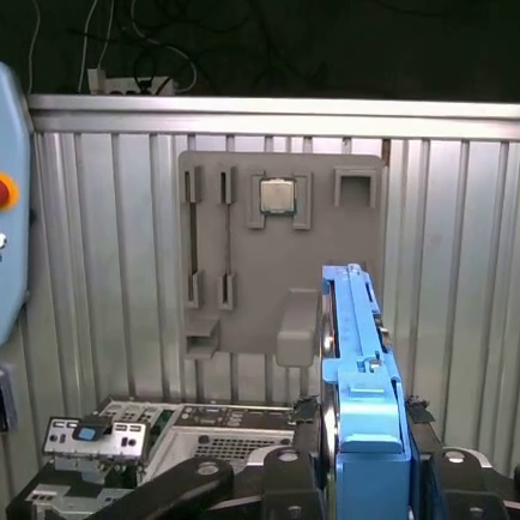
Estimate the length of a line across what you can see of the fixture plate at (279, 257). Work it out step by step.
True size ≈ 20.8 cm
Opposite edges: (181, 259), (383, 263)
Size in the image = √((383 − 181)² + (263 − 259)²) = 202 px
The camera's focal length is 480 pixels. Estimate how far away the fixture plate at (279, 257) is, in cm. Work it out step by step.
Distance from the camera = focal length × true size ÷ size in the image = 480 × 20.8 ÷ 202 = 49.4 cm
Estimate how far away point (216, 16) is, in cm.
124.7
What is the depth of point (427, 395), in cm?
53.2
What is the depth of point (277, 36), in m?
1.248
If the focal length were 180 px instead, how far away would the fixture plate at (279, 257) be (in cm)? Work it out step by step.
Distance from the camera = focal length × true size ÷ size in the image = 180 × 20.8 ÷ 202 = 18.5 cm
